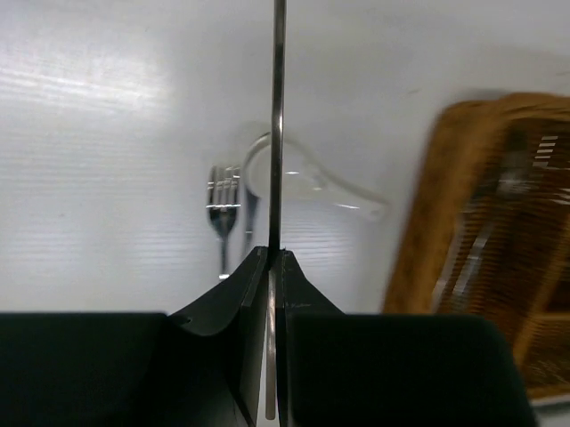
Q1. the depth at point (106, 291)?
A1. 10.6 inches.

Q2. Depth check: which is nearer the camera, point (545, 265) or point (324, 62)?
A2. Point (324, 62).

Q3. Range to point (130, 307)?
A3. 10.9 inches.

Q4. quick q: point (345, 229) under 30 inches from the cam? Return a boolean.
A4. True

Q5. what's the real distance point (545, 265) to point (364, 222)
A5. 6.4 inches.

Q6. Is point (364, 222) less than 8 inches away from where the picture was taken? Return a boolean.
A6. False

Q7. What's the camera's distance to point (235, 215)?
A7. 10.7 inches.

